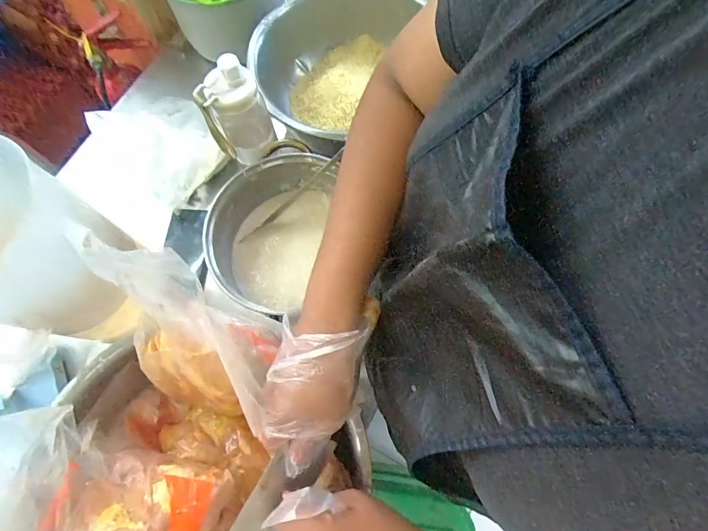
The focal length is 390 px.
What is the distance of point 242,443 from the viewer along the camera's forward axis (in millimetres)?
490

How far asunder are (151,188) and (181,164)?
11.9cm

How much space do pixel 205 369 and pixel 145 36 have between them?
0.71 meters

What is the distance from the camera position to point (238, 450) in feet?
1.60

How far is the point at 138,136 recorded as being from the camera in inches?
28.99

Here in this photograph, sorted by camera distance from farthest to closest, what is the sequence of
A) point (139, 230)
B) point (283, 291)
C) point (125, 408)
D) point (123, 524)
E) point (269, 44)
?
point (139, 230), point (269, 44), point (283, 291), point (125, 408), point (123, 524)

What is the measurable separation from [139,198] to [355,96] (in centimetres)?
49.3

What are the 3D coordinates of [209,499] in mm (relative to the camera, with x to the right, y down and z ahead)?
(-157, 254, 427)

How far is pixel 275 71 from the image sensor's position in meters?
0.70

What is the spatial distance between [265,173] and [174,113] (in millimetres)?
236

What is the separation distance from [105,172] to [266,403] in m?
0.68

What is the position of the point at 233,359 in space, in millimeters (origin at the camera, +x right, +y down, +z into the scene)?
(-123, 96, 399)

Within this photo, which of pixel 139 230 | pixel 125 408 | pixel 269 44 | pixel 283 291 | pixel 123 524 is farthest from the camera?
pixel 139 230

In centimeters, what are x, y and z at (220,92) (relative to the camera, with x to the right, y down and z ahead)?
(-17.0, -22.1, 50.3)

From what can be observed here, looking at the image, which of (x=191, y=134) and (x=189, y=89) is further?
(x=189, y=89)

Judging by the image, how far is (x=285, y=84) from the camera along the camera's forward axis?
717 millimetres

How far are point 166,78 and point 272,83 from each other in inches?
13.66

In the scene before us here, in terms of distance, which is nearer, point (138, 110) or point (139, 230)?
point (138, 110)

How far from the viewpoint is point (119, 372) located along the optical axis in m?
0.49

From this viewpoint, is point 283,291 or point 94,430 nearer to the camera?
point 94,430

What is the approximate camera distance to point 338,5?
0.71 m

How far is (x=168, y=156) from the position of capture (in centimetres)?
73.7

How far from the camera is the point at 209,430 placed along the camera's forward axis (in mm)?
486
